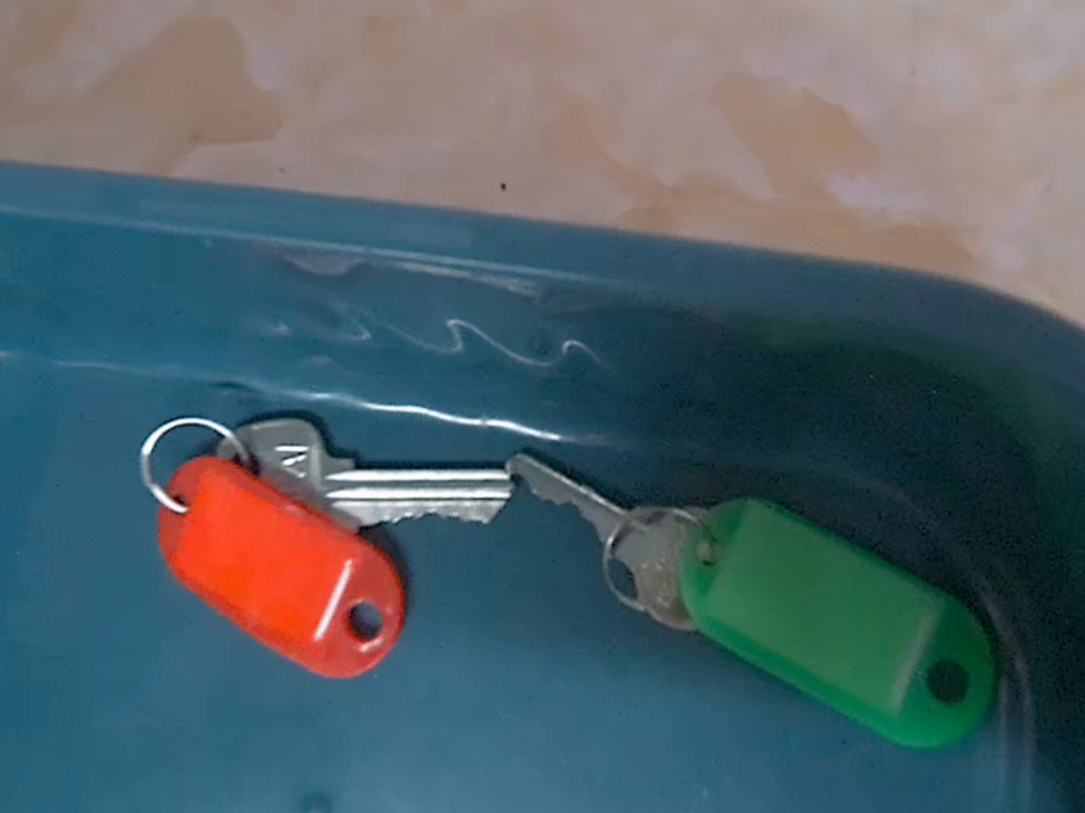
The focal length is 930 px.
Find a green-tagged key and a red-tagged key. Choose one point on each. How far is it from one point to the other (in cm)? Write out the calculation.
Green-tagged key: pixel (867, 638), depth ~ 14.2 cm
Red-tagged key: pixel (294, 575), depth ~ 15.8 cm
Difference across the image ~ 9.2 cm
Depth difference = 15.8 - 14.2 = 1.6 cm
Distance = sqrt(difference across the image**2 + depth difference**2) = sqrt(9.2**2 + 1.6**2) = 9.3 cm
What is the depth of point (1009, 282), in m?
0.150
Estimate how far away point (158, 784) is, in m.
0.166
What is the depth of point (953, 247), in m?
0.152
